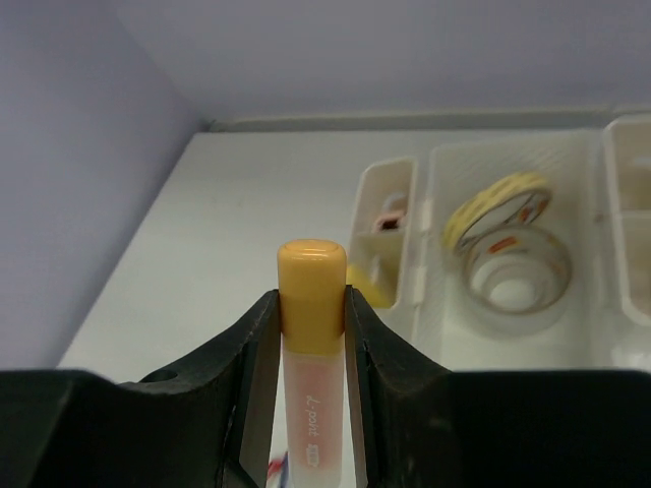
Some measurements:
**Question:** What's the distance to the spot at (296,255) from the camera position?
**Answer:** It's about 0.133 m away.

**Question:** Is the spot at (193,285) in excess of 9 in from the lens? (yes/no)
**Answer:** Yes.

